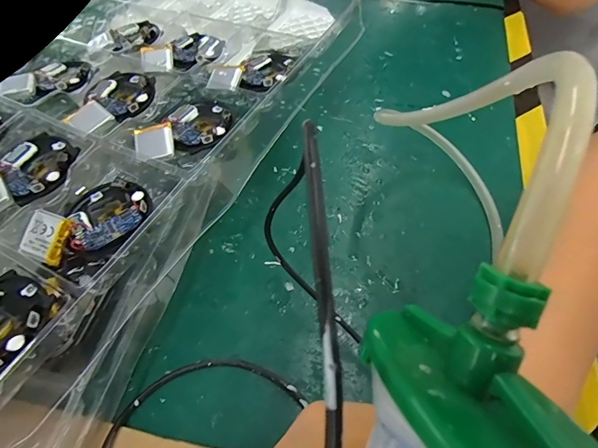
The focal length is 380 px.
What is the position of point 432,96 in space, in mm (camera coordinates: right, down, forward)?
(110, -105, 312)

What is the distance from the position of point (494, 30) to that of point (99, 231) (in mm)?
393

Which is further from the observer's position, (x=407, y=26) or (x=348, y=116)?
(x=407, y=26)

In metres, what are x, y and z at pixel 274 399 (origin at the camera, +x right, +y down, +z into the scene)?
(-0.012, 0.083, 0.179)

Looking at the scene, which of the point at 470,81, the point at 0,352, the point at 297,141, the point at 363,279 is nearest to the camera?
the point at 0,352

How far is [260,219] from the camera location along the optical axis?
242mm

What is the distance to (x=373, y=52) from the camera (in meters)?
0.348

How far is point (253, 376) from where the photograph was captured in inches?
7.35

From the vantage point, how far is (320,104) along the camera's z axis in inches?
12.04

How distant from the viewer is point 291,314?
0.208 meters

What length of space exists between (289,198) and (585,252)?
164 millimetres

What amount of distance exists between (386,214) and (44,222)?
0.617 feet

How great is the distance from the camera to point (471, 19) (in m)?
0.377

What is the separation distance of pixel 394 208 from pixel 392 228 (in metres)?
0.016

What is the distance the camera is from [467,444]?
0.047 metres

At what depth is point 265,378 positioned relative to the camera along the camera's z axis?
186 millimetres

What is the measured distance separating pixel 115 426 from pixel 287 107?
241mm

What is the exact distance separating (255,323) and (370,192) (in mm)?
116

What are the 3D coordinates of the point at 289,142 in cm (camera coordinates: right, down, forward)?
(-0.7, -6.1, 28.4)

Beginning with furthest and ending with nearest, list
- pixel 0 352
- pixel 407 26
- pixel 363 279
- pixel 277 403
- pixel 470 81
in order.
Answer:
pixel 407 26 → pixel 470 81 → pixel 363 279 → pixel 277 403 → pixel 0 352

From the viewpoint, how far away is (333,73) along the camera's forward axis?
323mm

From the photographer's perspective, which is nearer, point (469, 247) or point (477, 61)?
point (469, 247)
